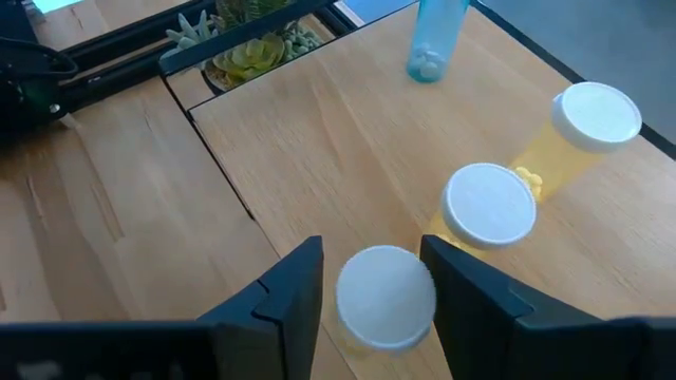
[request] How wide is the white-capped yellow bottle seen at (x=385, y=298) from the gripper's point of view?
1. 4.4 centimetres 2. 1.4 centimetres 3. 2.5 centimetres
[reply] 3
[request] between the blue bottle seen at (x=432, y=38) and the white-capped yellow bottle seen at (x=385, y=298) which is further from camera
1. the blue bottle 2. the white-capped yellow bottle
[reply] 1
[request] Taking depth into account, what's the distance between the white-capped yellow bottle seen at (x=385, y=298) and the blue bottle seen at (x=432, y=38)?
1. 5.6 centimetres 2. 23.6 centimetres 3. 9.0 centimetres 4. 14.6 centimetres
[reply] 4
